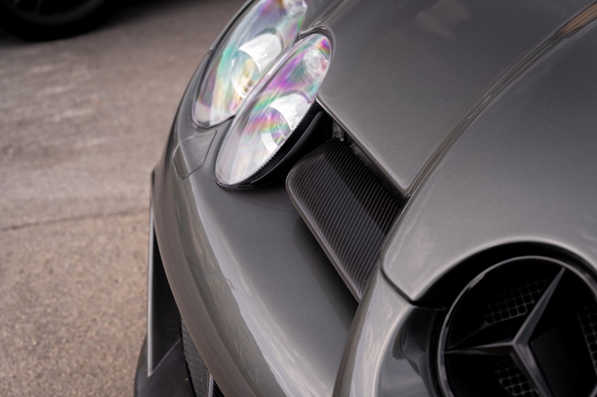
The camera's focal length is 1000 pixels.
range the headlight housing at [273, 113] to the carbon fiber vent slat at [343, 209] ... 0.20 m
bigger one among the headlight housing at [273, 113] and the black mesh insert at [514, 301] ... the headlight housing
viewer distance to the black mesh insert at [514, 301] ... 1.02 m
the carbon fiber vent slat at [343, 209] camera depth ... 1.21 m
